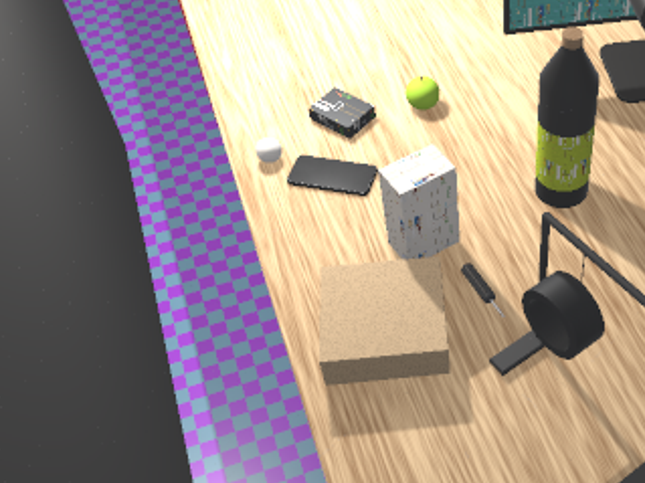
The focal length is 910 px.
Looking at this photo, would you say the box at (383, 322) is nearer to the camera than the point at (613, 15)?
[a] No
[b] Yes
b
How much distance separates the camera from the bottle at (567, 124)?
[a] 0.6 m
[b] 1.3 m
b
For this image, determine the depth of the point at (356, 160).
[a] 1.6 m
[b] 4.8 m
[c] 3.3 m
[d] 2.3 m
a
